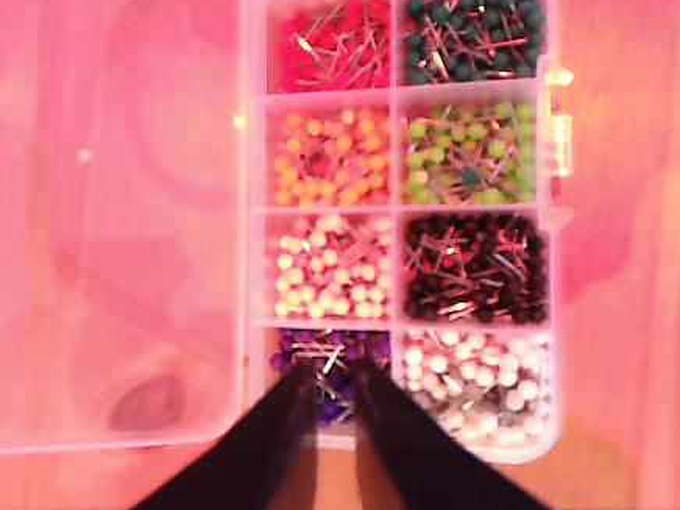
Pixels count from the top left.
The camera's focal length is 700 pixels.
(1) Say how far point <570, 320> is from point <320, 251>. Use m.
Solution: 0.057 m.
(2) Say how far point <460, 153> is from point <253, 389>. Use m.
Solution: 0.070 m.
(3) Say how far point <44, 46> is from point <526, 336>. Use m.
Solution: 0.144 m.
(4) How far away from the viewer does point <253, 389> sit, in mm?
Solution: 162 mm.
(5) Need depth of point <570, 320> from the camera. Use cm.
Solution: 15.7 cm.
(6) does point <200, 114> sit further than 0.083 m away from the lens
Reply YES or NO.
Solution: YES.
